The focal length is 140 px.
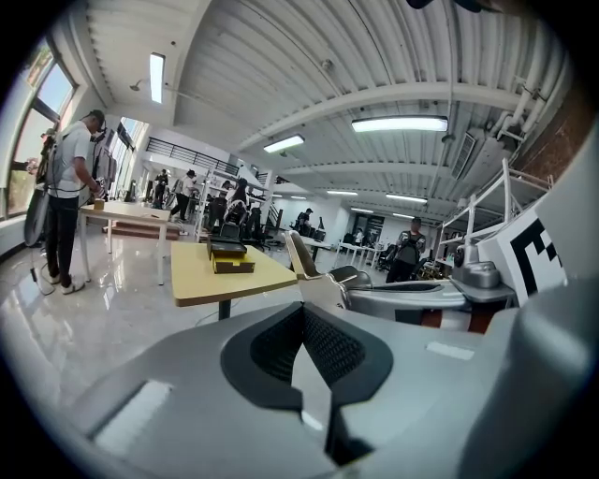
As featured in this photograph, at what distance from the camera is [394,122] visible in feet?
15.104

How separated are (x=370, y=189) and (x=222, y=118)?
17369 mm

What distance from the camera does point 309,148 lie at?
36.174 ft

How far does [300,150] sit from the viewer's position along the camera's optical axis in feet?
37.922

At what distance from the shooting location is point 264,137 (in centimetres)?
934.5

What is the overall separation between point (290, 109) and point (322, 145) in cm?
414.4

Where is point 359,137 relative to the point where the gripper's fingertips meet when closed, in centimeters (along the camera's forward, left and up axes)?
(797.7, -376.6, 688.0)

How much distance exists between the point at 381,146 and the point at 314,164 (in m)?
7.378

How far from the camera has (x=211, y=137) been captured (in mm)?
9944

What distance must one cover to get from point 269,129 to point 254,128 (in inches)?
58.23

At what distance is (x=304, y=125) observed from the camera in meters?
8.073

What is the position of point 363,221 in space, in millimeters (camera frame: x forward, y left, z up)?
(19676, -8647, 2413)

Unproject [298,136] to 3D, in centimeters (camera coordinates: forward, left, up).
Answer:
(785.3, 41.1, 649.9)

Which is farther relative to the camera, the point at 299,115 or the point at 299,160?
the point at 299,160

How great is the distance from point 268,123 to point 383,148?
8423mm

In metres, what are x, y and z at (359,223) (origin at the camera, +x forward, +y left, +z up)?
(19.738, -8.079, 2.133)

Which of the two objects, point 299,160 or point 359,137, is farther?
point 299,160

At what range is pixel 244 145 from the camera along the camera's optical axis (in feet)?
34.703

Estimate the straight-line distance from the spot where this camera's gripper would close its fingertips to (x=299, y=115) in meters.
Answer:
10.107

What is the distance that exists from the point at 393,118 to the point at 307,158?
9572 millimetres

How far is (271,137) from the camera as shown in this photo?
10.106 m

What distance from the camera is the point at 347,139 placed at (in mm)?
8667
